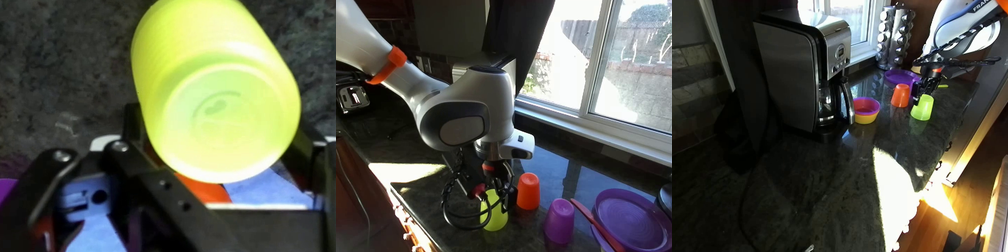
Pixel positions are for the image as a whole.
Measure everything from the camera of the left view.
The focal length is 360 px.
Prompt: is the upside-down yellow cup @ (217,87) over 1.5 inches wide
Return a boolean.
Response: True

